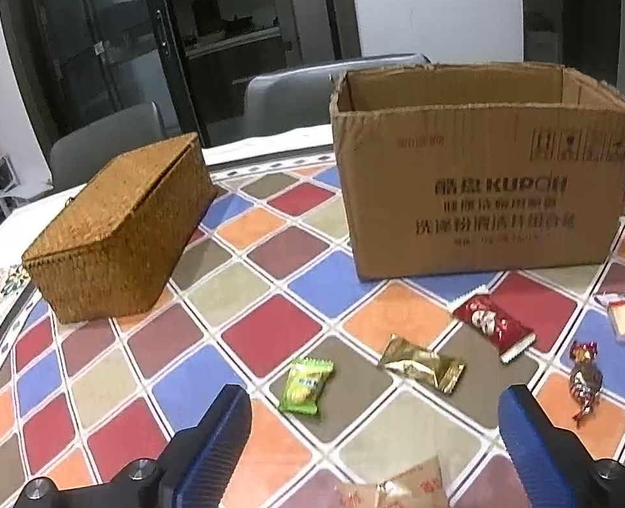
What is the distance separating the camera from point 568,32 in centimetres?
249.5

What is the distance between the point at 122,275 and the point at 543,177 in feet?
1.23

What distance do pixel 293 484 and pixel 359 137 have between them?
227 millimetres

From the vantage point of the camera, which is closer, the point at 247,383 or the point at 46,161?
the point at 247,383

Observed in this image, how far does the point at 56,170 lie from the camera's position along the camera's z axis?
0.88 meters

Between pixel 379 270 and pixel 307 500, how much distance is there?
0.19 m

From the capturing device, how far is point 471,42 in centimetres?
119.8

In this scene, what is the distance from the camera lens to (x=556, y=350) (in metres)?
0.24

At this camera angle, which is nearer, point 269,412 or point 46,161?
point 269,412

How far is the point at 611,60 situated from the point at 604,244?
2.82 meters

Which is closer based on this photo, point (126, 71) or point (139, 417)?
point (139, 417)

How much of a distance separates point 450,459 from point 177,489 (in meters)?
0.19

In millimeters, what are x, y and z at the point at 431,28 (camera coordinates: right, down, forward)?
(383, -802, 1190)

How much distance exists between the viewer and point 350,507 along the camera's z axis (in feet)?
0.57

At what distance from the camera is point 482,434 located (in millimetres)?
209

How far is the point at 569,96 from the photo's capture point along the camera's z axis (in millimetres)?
317

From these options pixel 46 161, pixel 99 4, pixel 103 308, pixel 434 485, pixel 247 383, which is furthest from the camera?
pixel 46 161

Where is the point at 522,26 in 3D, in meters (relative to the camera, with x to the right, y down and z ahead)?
(0.711, -0.848, 1.118)

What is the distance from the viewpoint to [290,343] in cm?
30.8

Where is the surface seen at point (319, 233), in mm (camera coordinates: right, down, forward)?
(8, -22, 422)

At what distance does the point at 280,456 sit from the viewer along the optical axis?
0.23 metres

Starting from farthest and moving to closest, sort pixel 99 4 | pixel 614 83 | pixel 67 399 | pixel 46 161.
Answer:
pixel 614 83
pixel 46 161
pixel 99 4
pixel 67 399

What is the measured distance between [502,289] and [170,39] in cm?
160.5
